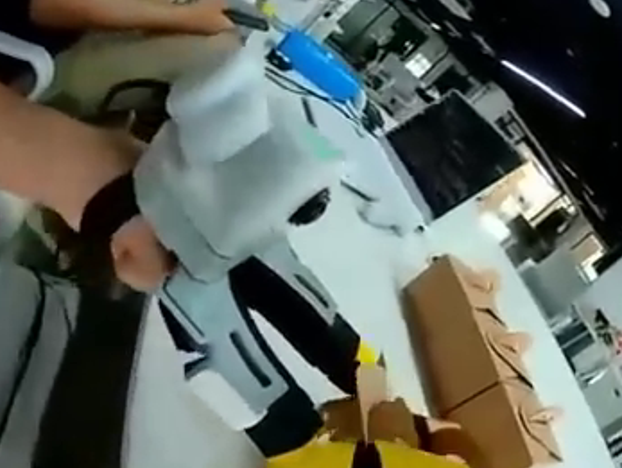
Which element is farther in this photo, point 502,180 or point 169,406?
point 502,180

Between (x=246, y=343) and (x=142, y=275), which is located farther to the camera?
(x=142, y=275)

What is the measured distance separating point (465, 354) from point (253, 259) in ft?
0.954

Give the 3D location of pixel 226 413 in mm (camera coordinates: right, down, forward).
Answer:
(-36, 71, 138)

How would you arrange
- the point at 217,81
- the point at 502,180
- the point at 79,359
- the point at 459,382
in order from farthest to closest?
the point at 502,180 > the point at 459,382 > the point at 79,359 > the point at 217,81

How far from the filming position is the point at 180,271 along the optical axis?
144mm

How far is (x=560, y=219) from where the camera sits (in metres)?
4.357

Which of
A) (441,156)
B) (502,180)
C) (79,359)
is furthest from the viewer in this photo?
(441,156)

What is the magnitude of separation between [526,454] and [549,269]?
10.086ft

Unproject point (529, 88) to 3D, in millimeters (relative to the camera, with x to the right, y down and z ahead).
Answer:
(3004, -2149, 4431)

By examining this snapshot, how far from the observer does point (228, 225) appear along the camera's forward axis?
0.135 metres

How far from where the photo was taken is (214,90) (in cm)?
12.0

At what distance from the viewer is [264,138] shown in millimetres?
136

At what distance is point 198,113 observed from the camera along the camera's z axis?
12.3cm

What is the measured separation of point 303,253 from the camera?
40.5cm

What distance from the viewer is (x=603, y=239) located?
4.077 m

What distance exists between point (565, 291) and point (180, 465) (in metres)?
3.369

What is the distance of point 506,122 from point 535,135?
17.94 inches

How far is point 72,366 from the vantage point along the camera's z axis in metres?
0.270

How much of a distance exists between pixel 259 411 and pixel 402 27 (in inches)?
235.94

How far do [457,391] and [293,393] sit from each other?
0.279 meters

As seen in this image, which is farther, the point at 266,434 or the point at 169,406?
the point at 169,406

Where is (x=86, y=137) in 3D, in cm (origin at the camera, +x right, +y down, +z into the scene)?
(-11.6, -5.1, 16.5)
